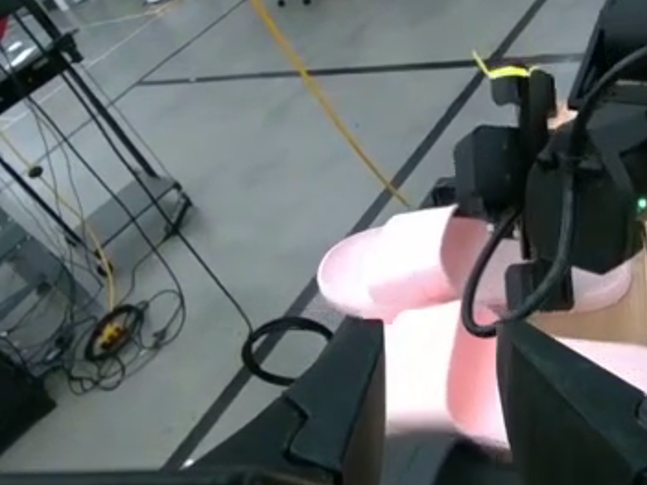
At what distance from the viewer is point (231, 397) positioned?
6.552ft

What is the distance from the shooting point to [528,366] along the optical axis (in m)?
0.084

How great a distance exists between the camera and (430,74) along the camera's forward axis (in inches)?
115.33

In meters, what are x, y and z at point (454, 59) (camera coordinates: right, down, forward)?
(0.663, -0.919, 2.935)

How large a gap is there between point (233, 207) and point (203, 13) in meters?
3.114

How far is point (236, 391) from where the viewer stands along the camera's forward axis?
200.8 cm

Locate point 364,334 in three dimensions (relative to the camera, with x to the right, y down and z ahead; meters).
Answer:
(0.007, 0.015, 0.097)

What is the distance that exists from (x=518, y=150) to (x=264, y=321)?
1.879m

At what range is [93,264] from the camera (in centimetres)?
295.3

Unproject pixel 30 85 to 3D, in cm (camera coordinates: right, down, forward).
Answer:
(-120.9, -65.3, 258.9)

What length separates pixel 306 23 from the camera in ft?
13.994

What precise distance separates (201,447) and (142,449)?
246mm

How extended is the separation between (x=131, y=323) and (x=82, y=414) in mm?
405

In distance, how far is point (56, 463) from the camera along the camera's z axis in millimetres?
2160

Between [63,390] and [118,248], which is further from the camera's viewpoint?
[118,248]

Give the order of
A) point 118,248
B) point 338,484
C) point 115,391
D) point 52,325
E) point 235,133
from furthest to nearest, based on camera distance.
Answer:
point 235,133 > point 118,248 > point 52,325 > point 115,391 > point 338,484

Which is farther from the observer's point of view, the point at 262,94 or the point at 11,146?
the point at 262,94

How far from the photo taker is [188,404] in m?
2.070

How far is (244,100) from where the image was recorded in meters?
3.746

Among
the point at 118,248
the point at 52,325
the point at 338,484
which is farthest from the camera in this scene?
the point at 118,248

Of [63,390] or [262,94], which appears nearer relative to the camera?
[63,390]

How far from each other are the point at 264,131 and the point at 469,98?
119.5cm

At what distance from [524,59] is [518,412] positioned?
281.4 centimetres
